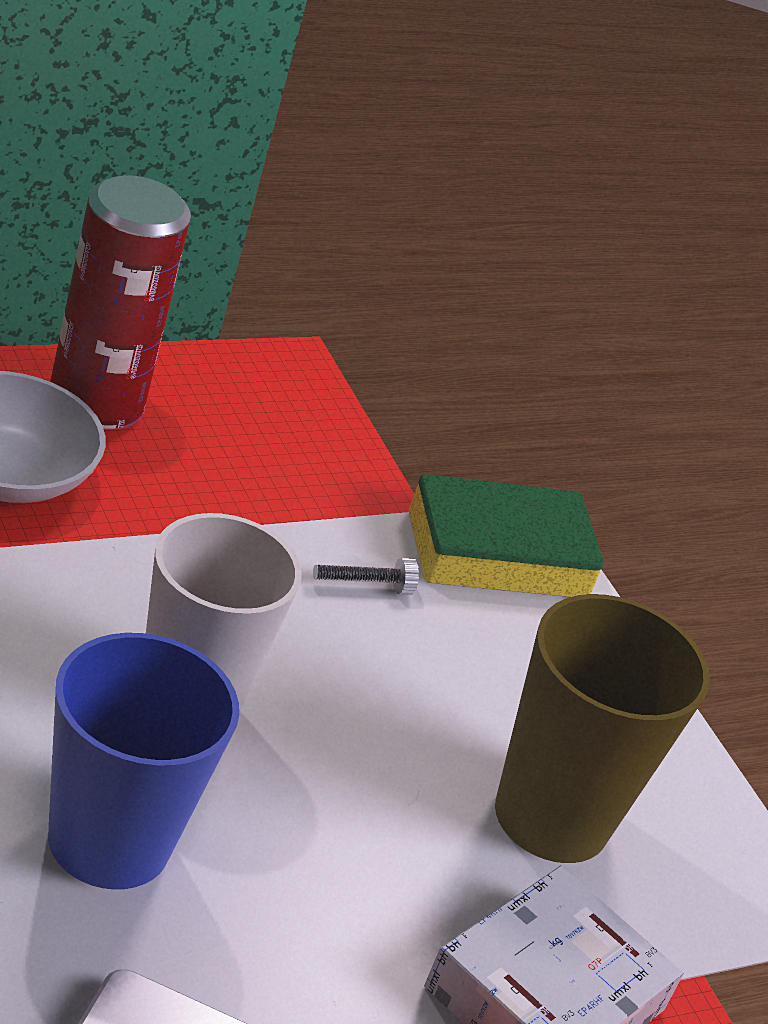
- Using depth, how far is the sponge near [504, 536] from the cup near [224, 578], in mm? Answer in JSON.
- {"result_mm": 196}
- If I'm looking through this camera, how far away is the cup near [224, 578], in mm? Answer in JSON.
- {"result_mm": 1051}
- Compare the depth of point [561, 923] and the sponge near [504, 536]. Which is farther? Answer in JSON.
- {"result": "sponge near [504, 536]"}
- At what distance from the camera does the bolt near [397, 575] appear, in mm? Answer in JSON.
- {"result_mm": 1165}
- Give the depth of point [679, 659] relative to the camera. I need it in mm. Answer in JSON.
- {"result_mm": 1034}
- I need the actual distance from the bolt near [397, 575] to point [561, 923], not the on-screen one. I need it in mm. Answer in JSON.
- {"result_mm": 243}
